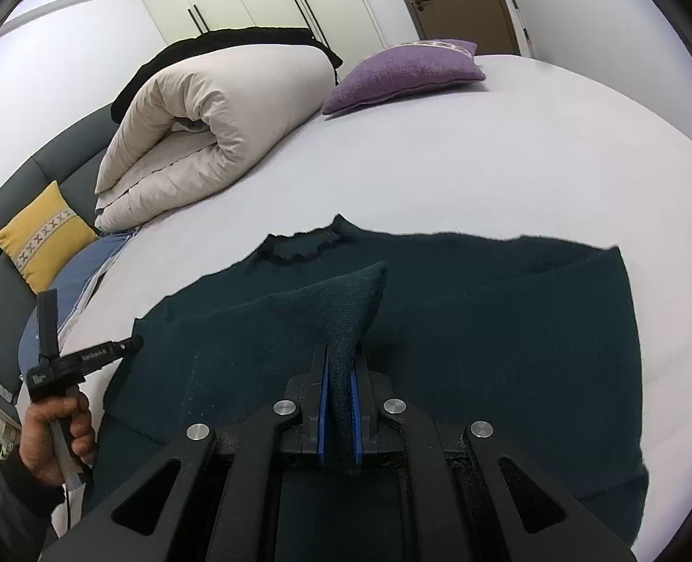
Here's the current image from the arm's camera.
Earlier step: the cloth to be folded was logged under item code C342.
- Find the depth of the point at <238, 306>.
- 23.7 cm.
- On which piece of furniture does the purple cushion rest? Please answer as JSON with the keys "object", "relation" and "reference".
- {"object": "purple cushion", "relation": "on", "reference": "bed"}
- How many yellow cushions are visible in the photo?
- One yellow cushion.
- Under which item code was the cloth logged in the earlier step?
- The cloth was logged under item code C342.
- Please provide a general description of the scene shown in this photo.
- The photo shows a bed with a white covering, on which a dark green cloth is spread out and pinched by the black gripper in the foreground. A rolled cream quilt and several cushions lie farther back on the bed. At the left, a hand holds another black gripper device that is grasping a corner of the cloth.
